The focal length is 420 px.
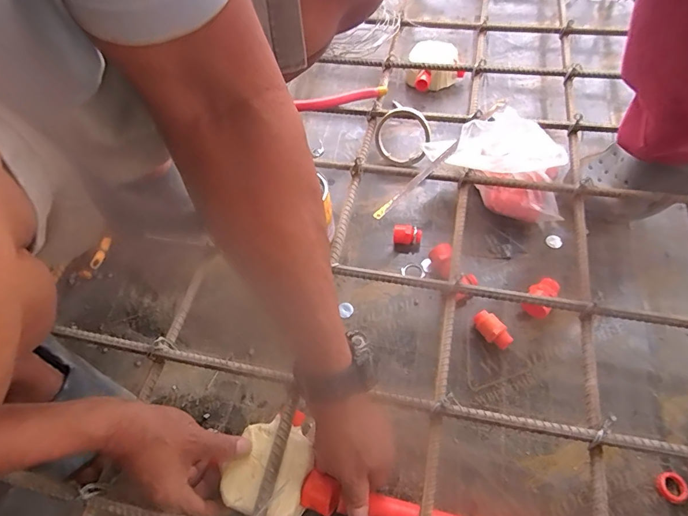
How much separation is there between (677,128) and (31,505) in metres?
0.79

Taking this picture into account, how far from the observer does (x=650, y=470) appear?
433mm

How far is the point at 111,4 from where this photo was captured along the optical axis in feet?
0.63

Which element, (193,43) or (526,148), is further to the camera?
(526,148)

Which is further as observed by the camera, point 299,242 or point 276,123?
point 299,242

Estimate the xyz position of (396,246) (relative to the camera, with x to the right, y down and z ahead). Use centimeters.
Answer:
(7.7, -1.6, 61.1)

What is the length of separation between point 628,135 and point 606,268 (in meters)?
0.20

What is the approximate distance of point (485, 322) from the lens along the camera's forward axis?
513 millimetres

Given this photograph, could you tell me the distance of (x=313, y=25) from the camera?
0.38 m

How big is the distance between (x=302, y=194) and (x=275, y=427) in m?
0.28

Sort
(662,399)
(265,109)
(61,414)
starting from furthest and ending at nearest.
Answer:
(662,399)
(61,414)
(265,109)

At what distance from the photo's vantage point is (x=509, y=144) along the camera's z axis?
0.56 meters

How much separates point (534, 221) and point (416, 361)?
0.27m

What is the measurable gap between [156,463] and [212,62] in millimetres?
340

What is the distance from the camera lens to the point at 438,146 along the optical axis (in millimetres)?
616

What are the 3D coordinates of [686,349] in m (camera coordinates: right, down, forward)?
(0.420, 0.112, 0.505)

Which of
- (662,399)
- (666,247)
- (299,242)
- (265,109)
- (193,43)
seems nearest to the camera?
(193,43)

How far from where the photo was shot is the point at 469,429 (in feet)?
1.55

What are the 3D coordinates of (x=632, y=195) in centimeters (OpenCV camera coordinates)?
(38.1, -8.2, 54.5)

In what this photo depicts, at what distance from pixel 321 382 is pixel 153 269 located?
375 mm

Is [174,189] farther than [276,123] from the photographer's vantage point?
Yes

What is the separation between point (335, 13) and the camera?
0.37 metres

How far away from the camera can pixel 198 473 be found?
1.485 ft
